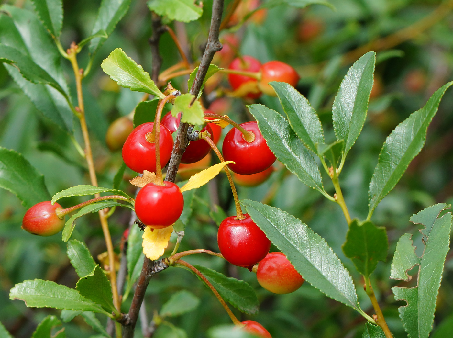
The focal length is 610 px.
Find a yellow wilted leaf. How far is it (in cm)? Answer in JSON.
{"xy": [204, 176], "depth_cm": 14.8}
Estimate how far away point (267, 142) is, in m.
0.157
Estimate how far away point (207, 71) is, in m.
0.147
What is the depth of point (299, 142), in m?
0.165
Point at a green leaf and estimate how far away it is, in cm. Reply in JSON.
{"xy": [304, 252], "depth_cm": 15.6}
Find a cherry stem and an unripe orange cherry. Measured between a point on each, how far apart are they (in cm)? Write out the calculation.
Cherry stem: at (229, 177), depth ≈ 15.2 cm
Unripe orange cherry: at (278, 274), depth ≈ 16.1 cm
Gap in the image plane ≈ 2.9 cm
Depth gap = 16.1 - 15.2 = 0.9 cm
Straight-line distance = sqrt(gap in the image plane^2 + depth gap^2) = sqrt(2.9^2 + 0.9^2) = 3.0 cm
